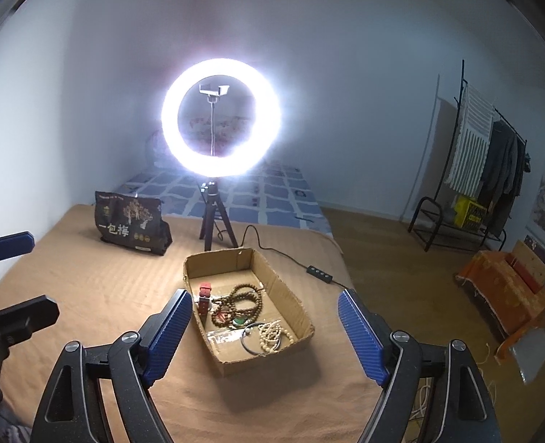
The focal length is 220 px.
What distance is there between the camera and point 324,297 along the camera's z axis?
481mm

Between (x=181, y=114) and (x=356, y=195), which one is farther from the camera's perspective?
(x=356, y=195)

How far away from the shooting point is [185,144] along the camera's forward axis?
449mm

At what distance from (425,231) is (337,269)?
179.4 centimetres

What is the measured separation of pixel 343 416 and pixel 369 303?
2.689 ft

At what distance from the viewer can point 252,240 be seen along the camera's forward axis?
65.5 centimetres

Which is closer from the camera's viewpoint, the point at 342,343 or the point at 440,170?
the point at 342,343

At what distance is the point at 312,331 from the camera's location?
12.73 inches

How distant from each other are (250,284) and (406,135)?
1.884m

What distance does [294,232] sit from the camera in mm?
737

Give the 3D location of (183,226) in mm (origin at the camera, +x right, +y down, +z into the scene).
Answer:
(-281, 12, 662)

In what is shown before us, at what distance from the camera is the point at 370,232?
1.645 metres

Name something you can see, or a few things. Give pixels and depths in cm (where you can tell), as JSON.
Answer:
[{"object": "ring light", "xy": [220, 116]}, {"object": "snack bag", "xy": [131, 223], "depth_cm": 49.4}, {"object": "bangle", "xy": [259, 340]}, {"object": "watch", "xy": [205, 298], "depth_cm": 35.7}, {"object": "cardboard tray", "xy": [285, 298], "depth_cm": 41.1}, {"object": "clothes rack", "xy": [483, 179]}]

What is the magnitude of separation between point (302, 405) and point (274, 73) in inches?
70.44

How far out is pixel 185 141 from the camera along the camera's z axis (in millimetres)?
447

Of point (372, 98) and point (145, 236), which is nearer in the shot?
point (145, 236)

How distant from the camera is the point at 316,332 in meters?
0.390

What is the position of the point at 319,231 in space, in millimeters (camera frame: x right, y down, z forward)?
(172, 34, 798)
